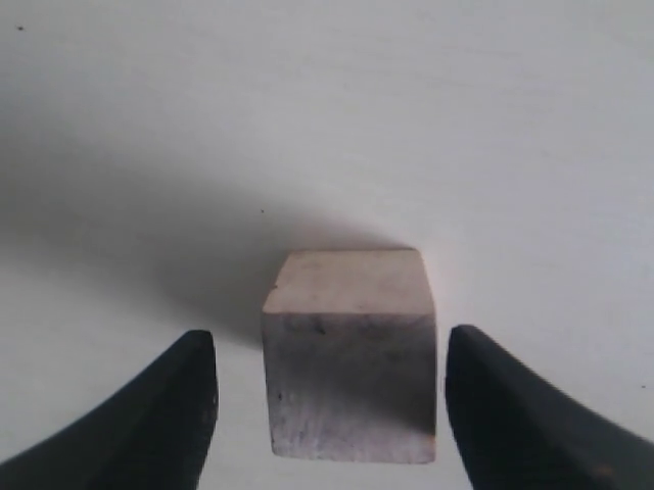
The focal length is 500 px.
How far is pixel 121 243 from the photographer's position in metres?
0.156

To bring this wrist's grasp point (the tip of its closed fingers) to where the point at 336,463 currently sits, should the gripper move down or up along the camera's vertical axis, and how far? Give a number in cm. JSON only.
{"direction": "down", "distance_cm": 4.8}

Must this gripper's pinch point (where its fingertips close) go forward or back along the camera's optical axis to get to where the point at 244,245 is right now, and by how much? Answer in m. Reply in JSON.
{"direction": "forward", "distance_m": 0.032}

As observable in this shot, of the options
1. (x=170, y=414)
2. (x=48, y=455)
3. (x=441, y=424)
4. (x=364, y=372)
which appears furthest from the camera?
(x=441, y=424)

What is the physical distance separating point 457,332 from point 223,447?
10.6 cm

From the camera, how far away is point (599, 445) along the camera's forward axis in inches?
2.75

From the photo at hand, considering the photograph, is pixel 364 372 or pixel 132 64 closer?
pixel 364 372

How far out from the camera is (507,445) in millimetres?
86

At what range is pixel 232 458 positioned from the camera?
0.178 m

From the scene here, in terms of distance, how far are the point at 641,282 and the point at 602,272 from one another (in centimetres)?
1.1

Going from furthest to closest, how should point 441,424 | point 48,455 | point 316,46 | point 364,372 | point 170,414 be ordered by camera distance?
1. point 441,424
2. point 316,46
3. point 364,372
4. point 170,414
5. point 48,455

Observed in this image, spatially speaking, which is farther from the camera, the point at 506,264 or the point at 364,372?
the point at 506,264

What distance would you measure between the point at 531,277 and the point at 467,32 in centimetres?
7.1

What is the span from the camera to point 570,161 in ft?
0.447

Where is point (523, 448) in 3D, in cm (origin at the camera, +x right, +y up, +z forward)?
(3.1, -3.5, 7.9)

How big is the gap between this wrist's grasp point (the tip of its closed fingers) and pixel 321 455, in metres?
0.021

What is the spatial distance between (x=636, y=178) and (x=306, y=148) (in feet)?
0.292

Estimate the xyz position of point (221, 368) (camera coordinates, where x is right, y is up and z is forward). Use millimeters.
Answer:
(-34, -47, 166)

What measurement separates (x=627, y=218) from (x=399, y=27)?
0.081m

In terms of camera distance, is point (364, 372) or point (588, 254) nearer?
point (364, 372)

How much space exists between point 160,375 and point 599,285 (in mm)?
121

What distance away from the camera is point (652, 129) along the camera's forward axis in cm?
13.2

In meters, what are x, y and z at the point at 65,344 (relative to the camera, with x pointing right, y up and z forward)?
(-0.086, -0.040, 0.169)

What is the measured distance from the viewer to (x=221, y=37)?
135 millimetres

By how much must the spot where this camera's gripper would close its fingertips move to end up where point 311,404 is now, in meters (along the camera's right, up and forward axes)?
(-0.005, -0.008, -0.004)

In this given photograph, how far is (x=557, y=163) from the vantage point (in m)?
0.137

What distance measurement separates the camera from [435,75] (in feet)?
0.435
